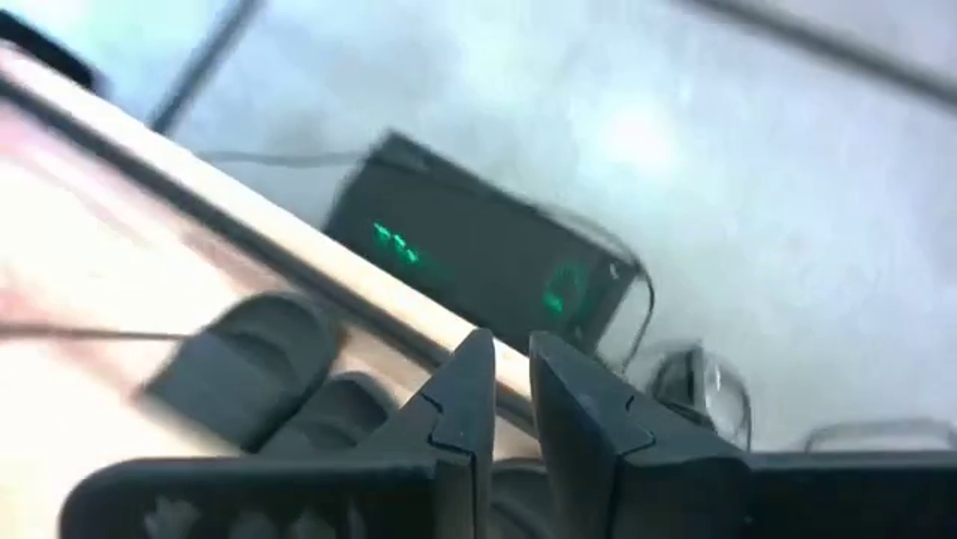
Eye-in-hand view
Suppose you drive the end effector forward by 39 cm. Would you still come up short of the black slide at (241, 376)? Nope.
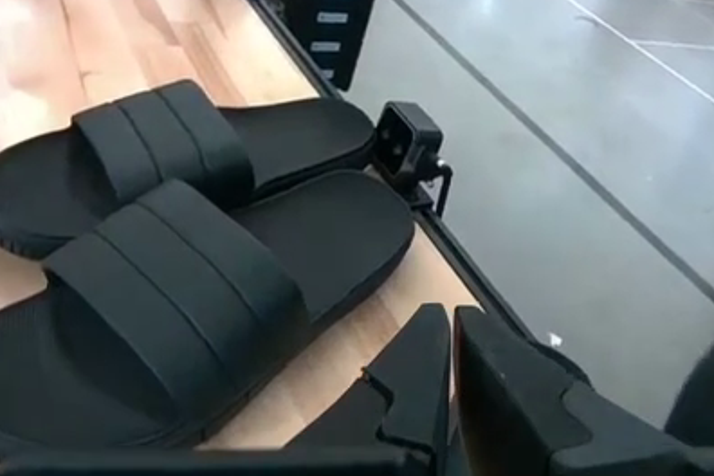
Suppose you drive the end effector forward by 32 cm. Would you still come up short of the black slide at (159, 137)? Nope.
